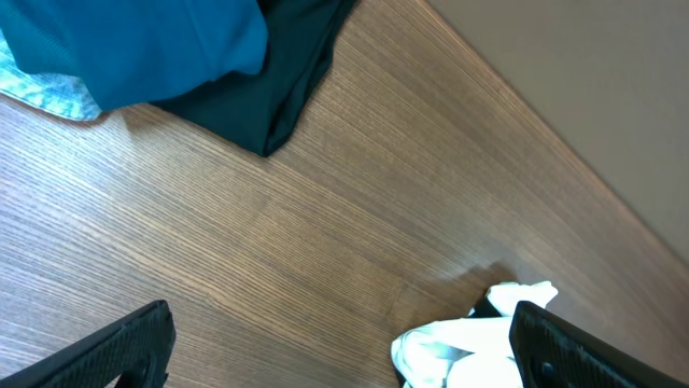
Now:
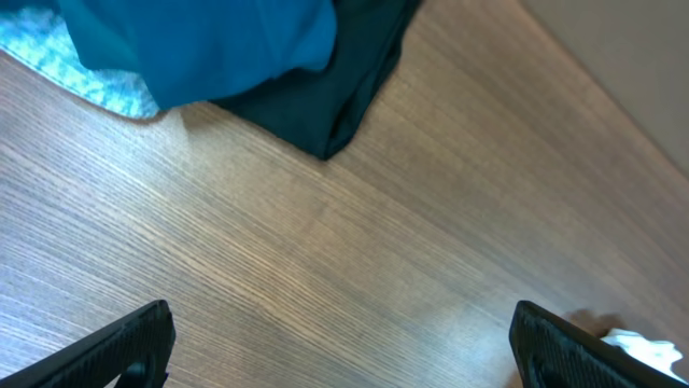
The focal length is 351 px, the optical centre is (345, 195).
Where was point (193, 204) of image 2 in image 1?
[138, 201]
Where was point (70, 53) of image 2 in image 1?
[5, 57]
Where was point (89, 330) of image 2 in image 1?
[35, 330]
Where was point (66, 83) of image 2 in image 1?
[2, 87]
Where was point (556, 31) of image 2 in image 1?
[470, 39]
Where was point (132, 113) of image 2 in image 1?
[73, 116]
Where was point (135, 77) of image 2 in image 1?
[75, 80]
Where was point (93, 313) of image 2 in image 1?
[37, 312]
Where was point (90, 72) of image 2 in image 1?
[28, 76]
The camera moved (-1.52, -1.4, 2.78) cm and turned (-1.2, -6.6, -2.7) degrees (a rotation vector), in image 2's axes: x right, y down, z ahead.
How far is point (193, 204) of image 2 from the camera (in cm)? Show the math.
In image 1: (138, 201)
Lens distortion: small
Without the rotation = (138, 201) rotated by (1.2, 6.6, 2.7) degrees = (189, 185)
Disparity in y = 185 − 204 = -19 px
Pixels from centre = 185 − 195 = -10 px
Depth = (focal length × move down − pixels from centre × move ahead) ÷ disparity = (351 × (-1.4) − (-10) × 2.78) ÷ (-19) = (-491.4 − (-27.8)) ÷ (-19) = -463.6 ÷ (-19) = 24.4 cm
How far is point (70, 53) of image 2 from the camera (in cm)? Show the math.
In image 1: (5, 57)
Lens distortion: small
Without the rotation = (5, 57) rotated by (1.2, 6.6, 2.7) degrees = (80, 48)
Disparity in x = 80 − 70 = 10 px
Pixels from centre = 80 − 345 = -265 px
Depth = (focal length × move right − pixels from centre × move ahead) ÷ disparity = (351 × (-1.52) − (-265) × 2.78) ÷ 10 = (-533.52 − (-736.7)) ÷ 10 = 203.18 ÷ 10 = 20.3 cm
